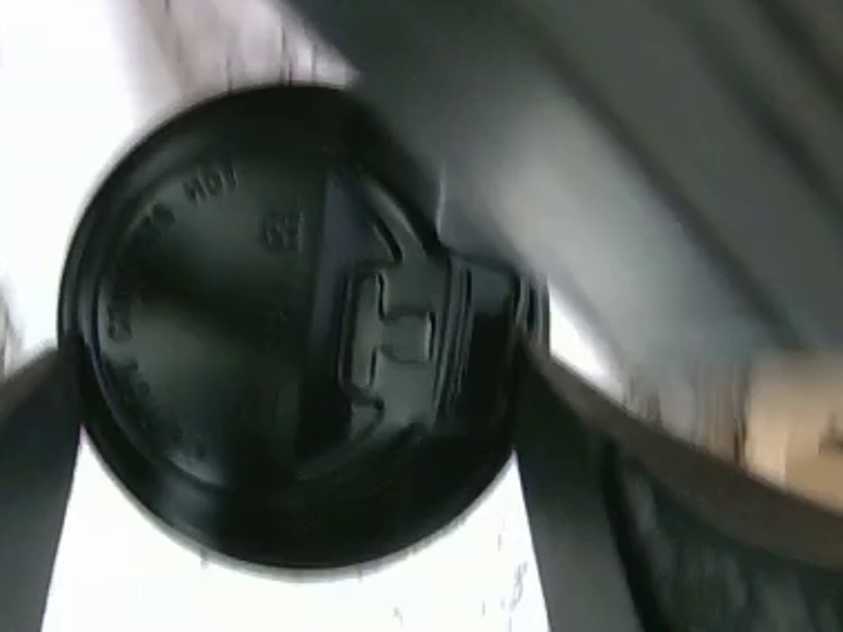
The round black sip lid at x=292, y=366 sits 0.2 inches from the gripper's fingertips.
